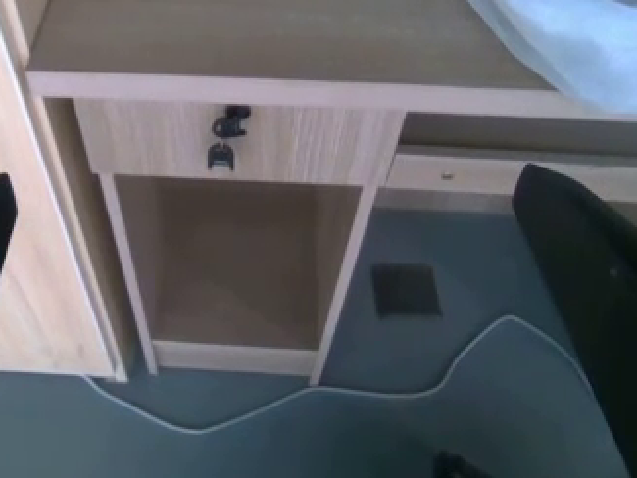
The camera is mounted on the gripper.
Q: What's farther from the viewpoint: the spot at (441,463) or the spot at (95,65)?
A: The spot at (441,463)
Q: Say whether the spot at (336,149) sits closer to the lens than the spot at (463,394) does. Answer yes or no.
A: Yes
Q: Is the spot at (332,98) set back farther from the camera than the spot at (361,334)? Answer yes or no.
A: No
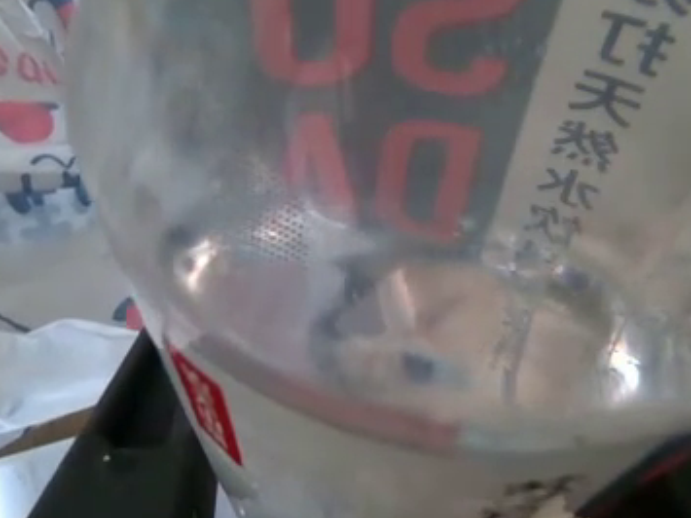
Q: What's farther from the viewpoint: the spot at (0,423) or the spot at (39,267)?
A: The spot at (39,267)
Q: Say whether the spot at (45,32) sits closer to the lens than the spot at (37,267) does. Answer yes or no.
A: No
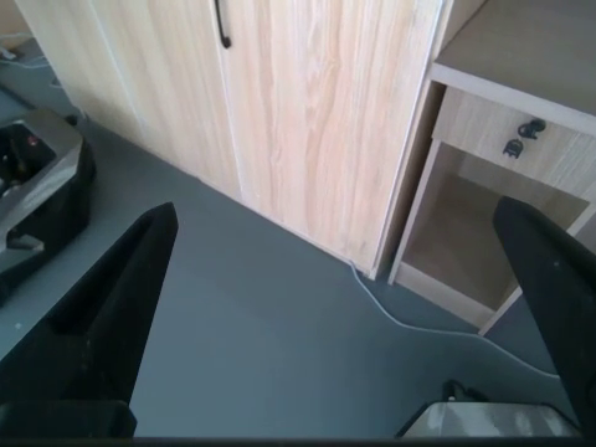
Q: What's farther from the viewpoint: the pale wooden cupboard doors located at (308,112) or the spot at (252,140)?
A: The spot at (252,140)
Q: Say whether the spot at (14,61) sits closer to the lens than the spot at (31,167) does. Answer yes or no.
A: No
